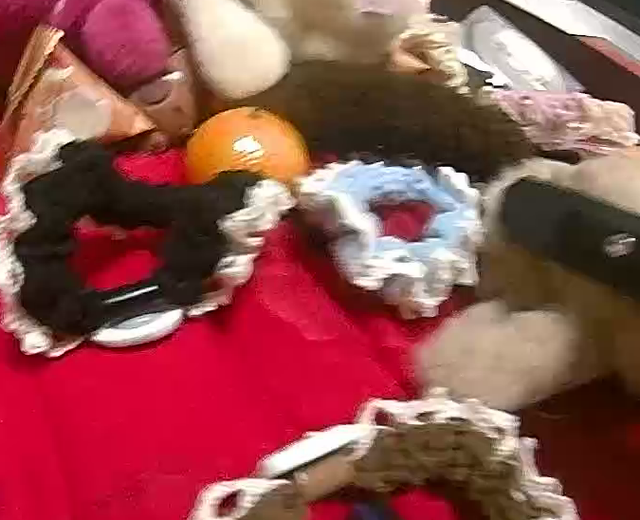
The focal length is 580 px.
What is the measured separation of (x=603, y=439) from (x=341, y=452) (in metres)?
0.078

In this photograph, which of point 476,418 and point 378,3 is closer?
point 476,418

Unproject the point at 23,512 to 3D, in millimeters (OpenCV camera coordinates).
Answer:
(-54, 47, 91)

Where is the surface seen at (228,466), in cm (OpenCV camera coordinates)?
(-1.7, 4.1, 10.9)

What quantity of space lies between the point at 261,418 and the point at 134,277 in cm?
4.6

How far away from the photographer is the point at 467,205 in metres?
0.174

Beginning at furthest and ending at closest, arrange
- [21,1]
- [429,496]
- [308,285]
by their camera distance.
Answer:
[21,1]
[308,285]
[429,496]

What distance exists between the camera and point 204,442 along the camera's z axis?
11.2 cm

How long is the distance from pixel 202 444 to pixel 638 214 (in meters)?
0.113

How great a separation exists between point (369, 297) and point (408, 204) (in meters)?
0.038

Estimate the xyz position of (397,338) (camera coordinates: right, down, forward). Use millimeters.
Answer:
(20, 19, 146)

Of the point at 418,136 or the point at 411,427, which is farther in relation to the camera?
the point at 418,136

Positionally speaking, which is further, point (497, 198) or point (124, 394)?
point (497, 198)

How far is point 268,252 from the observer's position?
155mm

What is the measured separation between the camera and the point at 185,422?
0.114m

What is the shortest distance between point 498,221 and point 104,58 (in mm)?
140

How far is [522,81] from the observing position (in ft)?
0.810

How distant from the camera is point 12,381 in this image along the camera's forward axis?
11.2 centimetres

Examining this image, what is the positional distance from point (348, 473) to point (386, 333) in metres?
0.046

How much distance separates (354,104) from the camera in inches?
8.04

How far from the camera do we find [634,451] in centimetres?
13.4

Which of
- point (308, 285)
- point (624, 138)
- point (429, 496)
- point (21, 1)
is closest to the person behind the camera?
point (429, 496)

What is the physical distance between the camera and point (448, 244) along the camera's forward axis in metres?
0.155
